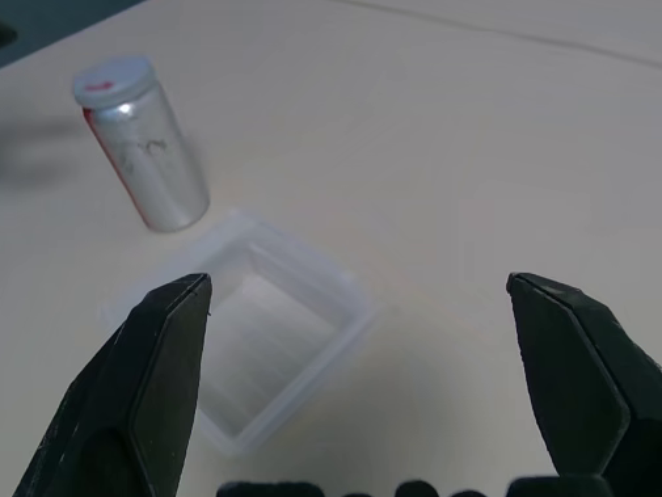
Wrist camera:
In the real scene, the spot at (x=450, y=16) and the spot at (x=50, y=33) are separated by 106.5cm, point to point.
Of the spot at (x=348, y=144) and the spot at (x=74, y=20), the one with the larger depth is the spot at (x=74, y=20).
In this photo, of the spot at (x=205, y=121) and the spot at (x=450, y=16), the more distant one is the spot at (x=450, y=16).
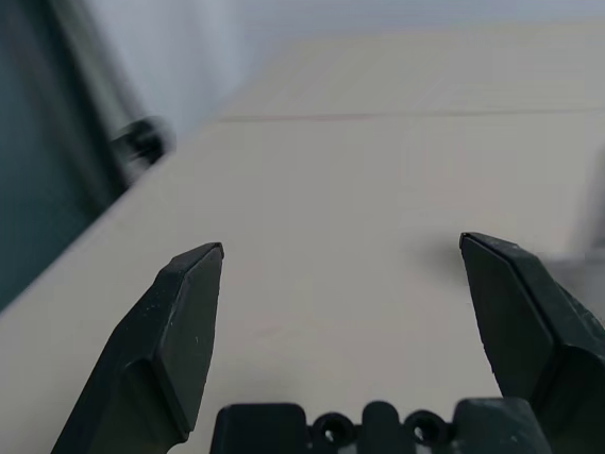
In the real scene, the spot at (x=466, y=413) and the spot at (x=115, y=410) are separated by 5.6cm, point to point.
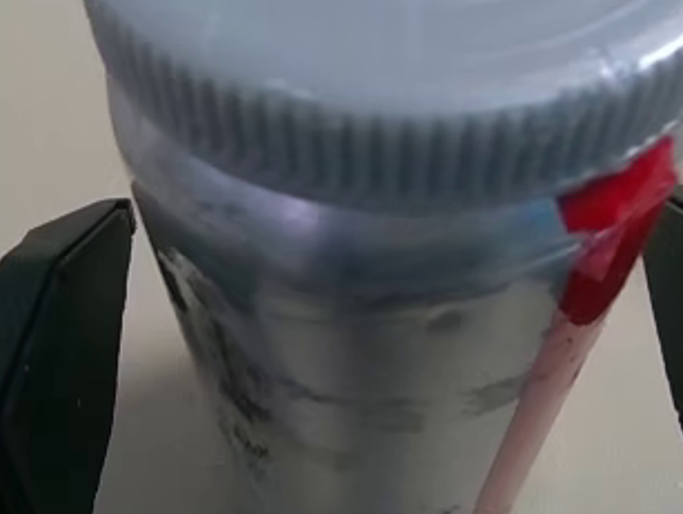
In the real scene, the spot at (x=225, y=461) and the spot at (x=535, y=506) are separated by 5.8cm, point to point.
